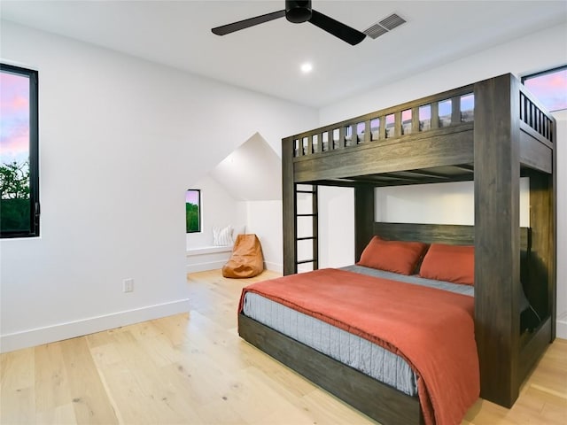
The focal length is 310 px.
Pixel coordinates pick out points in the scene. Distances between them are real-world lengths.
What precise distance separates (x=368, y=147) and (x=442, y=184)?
1.40 m

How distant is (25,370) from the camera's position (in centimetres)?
215

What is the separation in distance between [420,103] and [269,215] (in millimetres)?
3619

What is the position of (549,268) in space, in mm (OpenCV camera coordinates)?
(2158, 456, 2506)

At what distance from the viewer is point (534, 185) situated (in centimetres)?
266

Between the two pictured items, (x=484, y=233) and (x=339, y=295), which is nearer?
(x=484, y=233)

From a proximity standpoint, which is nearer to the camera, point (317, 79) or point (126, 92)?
point (126, 92)

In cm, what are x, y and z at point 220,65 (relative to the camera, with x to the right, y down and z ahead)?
(-66, -154, 323)

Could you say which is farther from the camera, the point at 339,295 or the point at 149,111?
the point at 149,111

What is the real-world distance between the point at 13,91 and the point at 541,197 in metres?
4.49

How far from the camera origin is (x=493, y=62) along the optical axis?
2.92 metres

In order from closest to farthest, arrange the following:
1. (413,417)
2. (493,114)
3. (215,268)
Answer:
1. (413,417)
2. (493,114)
3. (215,268)

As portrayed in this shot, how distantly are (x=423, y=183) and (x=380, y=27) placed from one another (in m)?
1.68

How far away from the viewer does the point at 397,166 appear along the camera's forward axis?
219cm

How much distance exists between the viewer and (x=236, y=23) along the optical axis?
6.19 feet

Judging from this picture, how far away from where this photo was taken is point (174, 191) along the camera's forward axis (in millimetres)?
3320

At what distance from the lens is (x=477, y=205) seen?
1787mm

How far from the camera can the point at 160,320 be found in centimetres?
311

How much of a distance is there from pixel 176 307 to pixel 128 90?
2266 mm

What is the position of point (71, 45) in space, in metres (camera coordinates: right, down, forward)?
(-1.87, -1.47, 2.73)

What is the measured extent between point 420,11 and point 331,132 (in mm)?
1100

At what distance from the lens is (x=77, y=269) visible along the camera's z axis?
276 centimetres

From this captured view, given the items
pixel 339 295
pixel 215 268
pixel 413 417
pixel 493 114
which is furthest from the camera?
pixel 215 268
